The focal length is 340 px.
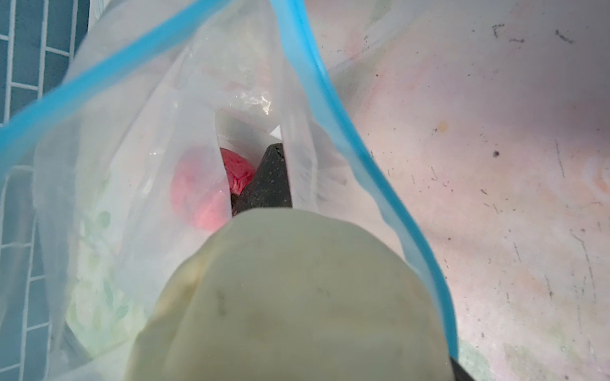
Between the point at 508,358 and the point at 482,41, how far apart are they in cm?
16.2

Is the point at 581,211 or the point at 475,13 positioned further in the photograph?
the point at 475,13

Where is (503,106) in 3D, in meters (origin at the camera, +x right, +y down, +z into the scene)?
(0.107, -0.042, 0.185)

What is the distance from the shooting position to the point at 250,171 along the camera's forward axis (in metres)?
0.286

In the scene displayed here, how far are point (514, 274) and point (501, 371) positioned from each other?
5.1cm

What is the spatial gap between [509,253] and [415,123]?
0.086 m

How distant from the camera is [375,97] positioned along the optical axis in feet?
0.756

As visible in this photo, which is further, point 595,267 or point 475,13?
point 475,13

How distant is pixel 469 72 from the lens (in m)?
0.195

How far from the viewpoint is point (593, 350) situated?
0.165 metres

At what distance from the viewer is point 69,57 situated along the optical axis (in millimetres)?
575

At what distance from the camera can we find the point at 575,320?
16.9 cm

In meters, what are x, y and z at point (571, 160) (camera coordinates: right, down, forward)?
(0.129, -0.014, 0.168)

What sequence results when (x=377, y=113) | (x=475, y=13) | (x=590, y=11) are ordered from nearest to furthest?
(x=590, y=11)
(x=475, y=13)
(x=377, y=113)

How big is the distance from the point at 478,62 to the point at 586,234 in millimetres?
97

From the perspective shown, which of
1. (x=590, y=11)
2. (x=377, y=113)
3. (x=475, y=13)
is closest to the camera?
(x=590, y=11)

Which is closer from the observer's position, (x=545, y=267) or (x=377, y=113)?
(x=545, y=267)

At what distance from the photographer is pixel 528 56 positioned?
17.8 centimetres

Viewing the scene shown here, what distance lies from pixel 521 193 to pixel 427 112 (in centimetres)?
6.6

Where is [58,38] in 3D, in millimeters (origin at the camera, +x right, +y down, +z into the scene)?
(-412, -238, 555)

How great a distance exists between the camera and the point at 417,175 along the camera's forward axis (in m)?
0.214

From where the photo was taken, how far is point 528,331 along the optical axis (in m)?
0.181

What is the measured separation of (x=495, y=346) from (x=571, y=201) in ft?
0.269
